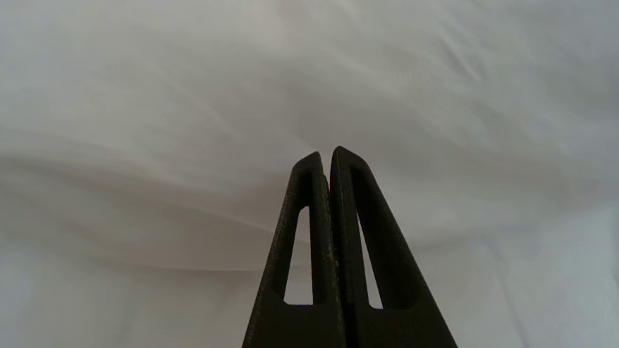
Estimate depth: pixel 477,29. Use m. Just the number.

0.142

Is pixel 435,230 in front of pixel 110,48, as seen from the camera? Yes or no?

No

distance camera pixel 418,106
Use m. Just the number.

0.143

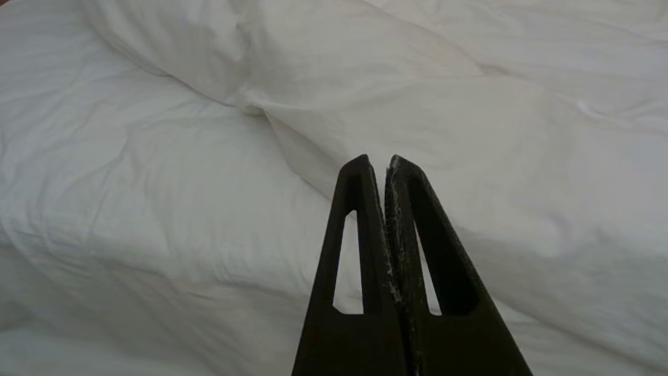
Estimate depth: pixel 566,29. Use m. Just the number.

0.537

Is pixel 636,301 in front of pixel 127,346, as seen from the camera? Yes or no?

Yes

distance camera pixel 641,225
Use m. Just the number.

0.352

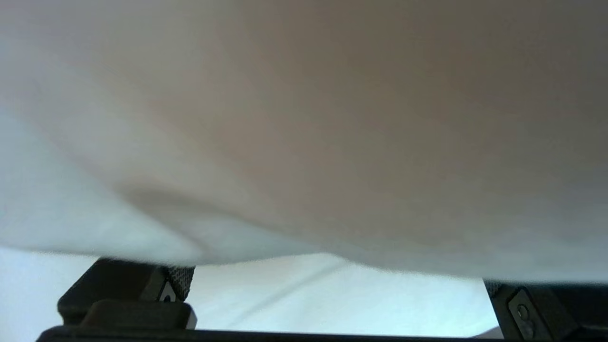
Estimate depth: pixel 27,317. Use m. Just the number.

0.153

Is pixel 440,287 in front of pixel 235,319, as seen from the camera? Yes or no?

No

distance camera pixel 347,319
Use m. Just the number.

0.175

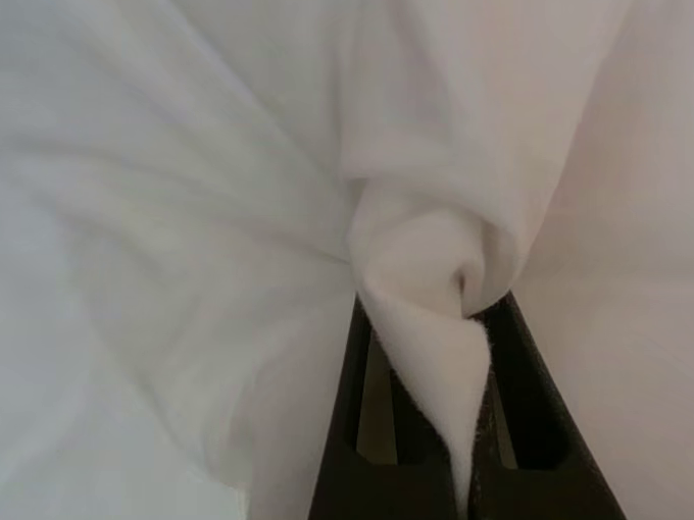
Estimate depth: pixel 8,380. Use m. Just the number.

0.253

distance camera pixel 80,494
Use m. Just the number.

0.259

